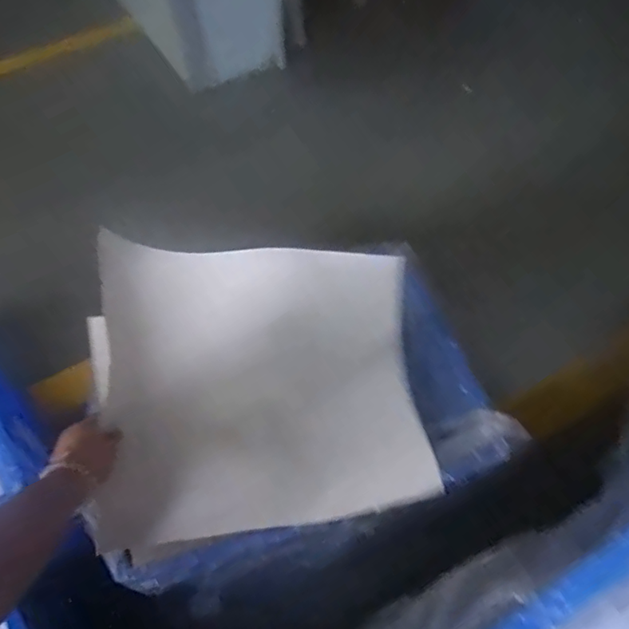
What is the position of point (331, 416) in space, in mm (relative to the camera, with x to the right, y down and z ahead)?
(24, 141, 739)

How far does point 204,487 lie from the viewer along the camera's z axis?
680mm

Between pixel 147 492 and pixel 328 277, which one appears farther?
pixel 328 277

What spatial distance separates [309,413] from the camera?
0.732 metres

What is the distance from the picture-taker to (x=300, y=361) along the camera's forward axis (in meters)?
0.727

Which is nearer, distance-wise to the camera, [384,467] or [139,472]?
[139,472]

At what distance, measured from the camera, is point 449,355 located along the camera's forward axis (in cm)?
85.6

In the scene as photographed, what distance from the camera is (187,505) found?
2.187ft

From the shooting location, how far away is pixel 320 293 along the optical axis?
2.399 feet

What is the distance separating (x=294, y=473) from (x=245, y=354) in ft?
0.574

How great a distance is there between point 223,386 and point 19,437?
71.9 centimetres

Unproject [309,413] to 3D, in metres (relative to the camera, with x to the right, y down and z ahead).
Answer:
(-0.007, 0.136, 0.733)

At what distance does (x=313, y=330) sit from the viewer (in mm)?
728

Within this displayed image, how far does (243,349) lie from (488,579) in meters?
0.402

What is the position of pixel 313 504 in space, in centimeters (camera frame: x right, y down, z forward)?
(-0.2, 25.2, 70.8)

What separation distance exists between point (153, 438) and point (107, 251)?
9.41 inches

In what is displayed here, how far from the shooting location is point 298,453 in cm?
72.2

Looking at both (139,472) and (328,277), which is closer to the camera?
(139,472)

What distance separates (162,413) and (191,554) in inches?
6.91

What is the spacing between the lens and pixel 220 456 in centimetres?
69.2

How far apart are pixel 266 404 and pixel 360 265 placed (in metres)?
0.241
